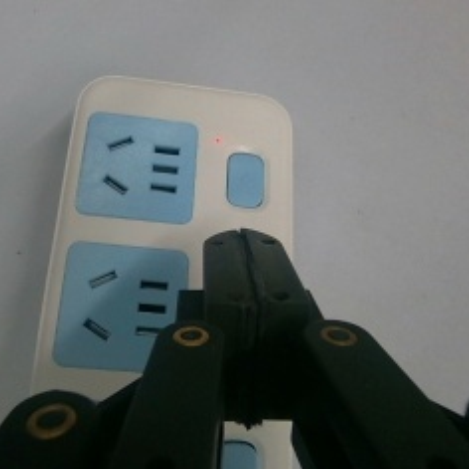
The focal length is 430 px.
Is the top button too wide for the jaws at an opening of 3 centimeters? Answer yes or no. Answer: No
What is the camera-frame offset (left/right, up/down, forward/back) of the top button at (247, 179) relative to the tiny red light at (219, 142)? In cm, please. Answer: right: 0.9, then down: 1.3, then back: 0.2
